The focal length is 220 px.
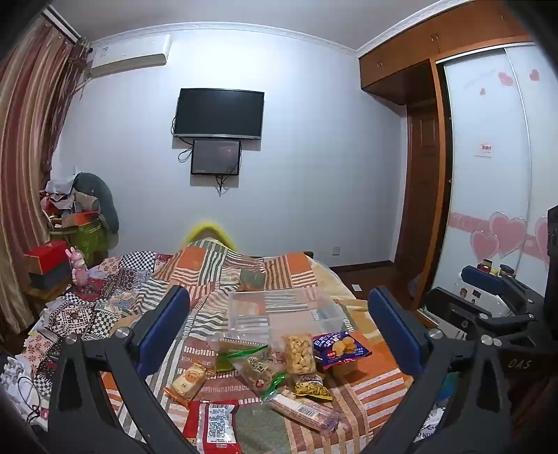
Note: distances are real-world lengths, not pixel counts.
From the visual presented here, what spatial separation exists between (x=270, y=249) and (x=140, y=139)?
1564mm

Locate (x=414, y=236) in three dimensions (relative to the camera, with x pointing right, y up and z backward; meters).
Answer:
(1.508, -0.121, -2.055)

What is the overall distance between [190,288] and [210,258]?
235 mm

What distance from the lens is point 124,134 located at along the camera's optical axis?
1382 millimetres

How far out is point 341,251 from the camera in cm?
222.4

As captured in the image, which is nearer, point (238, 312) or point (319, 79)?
point (238, 312)

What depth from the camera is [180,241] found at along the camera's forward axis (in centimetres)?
172.8

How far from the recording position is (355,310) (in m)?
0.550

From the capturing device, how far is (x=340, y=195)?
2067mm

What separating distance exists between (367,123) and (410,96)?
641mm

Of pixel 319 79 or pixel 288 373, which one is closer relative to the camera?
pixel 288 373

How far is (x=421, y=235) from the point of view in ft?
6.406

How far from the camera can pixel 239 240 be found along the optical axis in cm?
188.3

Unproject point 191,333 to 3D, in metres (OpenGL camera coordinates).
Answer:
(-0.213, -0.259, -0.439)

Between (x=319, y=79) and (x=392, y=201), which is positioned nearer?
(x=319, y=79)

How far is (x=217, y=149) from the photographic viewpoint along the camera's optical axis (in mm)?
1590

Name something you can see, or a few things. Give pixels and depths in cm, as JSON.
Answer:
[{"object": "bed", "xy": [366, 387], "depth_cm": 26.6}, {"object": "wall television", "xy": [218, 113], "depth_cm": 153.1}]

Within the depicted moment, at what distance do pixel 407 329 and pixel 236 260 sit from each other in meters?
1.040
